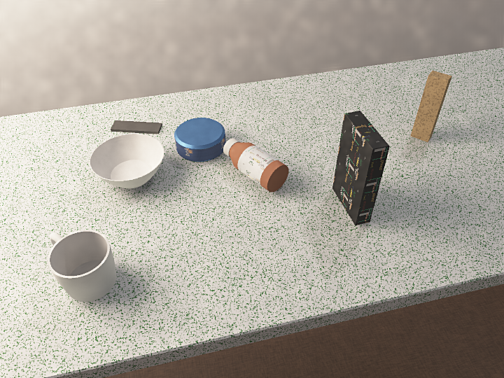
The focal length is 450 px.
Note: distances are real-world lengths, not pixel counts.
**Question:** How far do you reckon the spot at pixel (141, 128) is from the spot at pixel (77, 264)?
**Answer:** 30.1 cm

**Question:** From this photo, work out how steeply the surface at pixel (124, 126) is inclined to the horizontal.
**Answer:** 1°

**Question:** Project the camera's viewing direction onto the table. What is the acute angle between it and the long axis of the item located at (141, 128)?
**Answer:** 83°

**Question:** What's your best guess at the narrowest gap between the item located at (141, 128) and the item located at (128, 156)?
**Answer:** 6.5 cm

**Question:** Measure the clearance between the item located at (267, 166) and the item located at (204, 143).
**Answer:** 1.3 cm

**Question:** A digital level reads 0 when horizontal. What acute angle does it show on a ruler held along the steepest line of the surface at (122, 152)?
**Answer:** 54°

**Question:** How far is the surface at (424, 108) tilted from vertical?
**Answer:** 0°

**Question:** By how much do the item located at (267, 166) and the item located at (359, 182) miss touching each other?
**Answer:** 6.9 cm

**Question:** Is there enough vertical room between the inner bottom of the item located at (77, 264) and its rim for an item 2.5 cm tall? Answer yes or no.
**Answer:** yes

